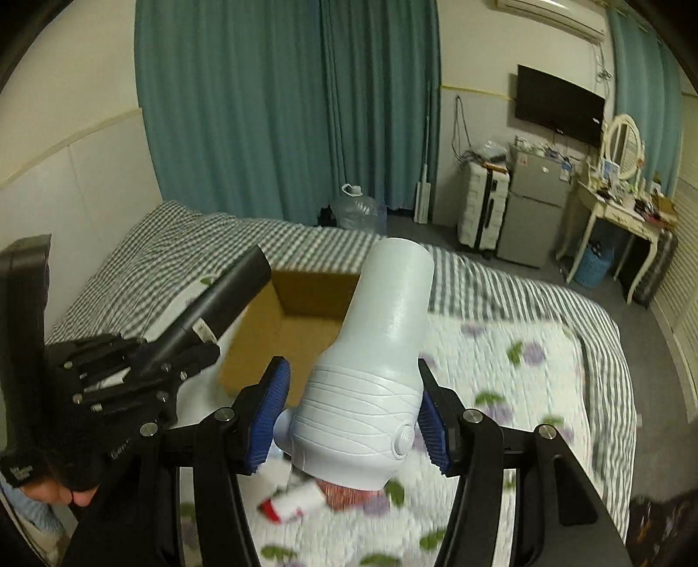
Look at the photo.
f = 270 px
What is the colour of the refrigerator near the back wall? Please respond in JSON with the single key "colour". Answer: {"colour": "grey"}
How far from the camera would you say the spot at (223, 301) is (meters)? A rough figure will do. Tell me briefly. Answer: Close to 0.18 metres.
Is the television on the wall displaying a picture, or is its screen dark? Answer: The screen of the television is dark.
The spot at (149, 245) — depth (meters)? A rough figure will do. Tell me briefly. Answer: Somewhere near 0.64 metres.
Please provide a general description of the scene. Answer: The photograph shows a bedroom in which a gripper holds a smooth white object with a rounded end above a bed. The bed has checked bedding and a white cover with a floral pattern, with several items lying on it. In the background are long curtains, a suitcase, a small refrigerator, a wall-mounted television and a dressing table with a mirror.
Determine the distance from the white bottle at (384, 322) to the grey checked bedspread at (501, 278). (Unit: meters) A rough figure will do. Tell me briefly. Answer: Close to 0.50 metres.
